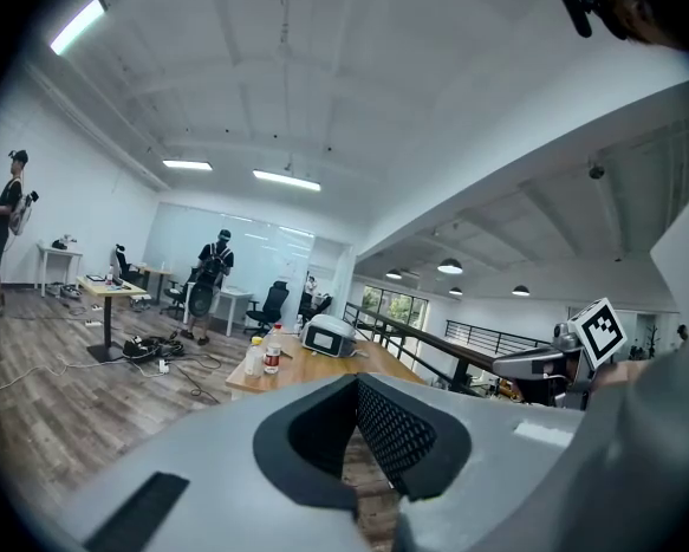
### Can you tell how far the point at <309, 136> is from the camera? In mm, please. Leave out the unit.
2865

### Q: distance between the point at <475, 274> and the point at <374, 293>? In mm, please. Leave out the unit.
4501

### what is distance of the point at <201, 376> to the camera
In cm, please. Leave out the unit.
149.0

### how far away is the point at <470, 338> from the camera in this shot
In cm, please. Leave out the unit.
638.7

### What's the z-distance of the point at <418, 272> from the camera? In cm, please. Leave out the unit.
681.9

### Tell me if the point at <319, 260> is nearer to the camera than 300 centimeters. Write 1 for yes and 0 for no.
0

